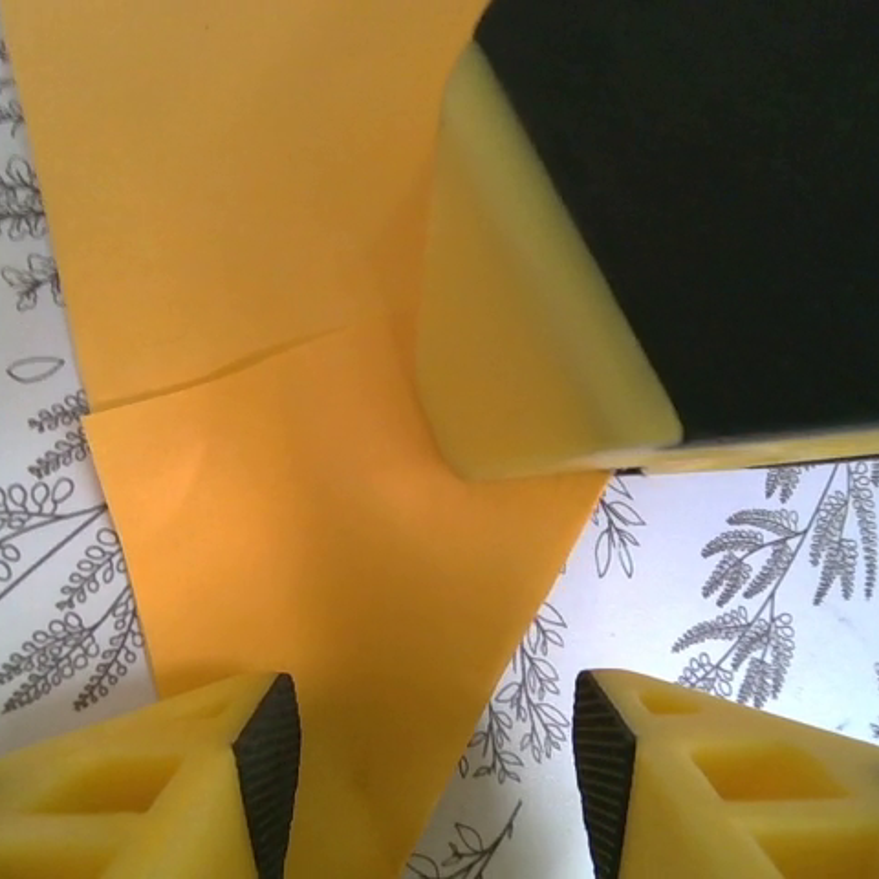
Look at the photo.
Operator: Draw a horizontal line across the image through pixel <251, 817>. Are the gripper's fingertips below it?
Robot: No.
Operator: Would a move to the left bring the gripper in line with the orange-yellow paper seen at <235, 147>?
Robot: Yes.
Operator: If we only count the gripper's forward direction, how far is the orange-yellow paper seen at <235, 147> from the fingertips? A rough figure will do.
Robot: 0.06 m.
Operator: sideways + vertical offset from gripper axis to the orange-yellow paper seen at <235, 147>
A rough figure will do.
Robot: 0.03 m to the left, 0.06 m up.
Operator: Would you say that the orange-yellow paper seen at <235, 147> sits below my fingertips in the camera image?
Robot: No.
